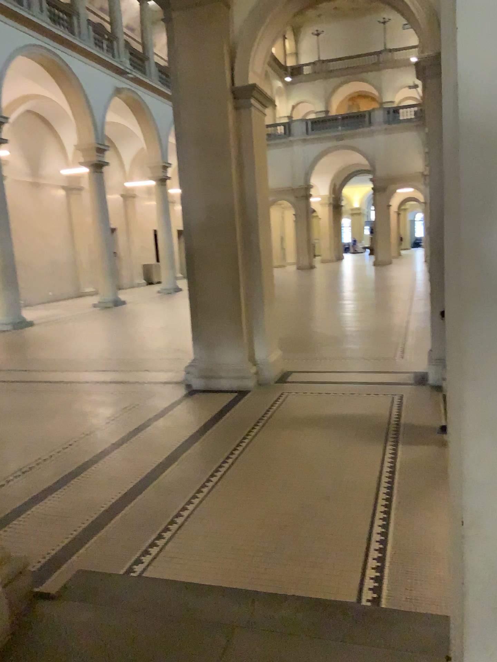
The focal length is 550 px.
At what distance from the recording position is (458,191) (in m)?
1.08

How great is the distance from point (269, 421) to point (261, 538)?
75.3 inches

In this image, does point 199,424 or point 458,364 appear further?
point 199,424

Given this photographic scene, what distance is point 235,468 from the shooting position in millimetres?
3820

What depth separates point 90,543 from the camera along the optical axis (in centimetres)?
294

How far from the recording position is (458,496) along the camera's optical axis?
3.97 feet

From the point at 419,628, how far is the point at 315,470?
1.55 m

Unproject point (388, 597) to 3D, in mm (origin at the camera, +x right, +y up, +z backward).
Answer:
(597, -1161, -2332)

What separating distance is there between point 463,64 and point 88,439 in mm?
4306

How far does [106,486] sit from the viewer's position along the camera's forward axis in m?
3.65

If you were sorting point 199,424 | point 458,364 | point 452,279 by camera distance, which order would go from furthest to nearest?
point 199,424, point 452,279, point 458,364

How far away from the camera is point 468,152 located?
997 mm

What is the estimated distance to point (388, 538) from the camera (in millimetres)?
2777

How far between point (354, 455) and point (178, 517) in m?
1.36

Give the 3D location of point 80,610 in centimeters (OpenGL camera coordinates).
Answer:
(-73, -126, -242)

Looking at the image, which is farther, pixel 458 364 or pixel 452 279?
pixel 452 279

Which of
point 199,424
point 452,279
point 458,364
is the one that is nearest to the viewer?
point 458,364

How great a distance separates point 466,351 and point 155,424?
4166 mm

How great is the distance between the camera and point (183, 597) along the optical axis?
2.44 metres

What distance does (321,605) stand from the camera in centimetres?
233

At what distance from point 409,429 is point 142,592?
2542mm

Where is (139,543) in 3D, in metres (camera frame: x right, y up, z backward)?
(-0.57, -1.16, -2.91)
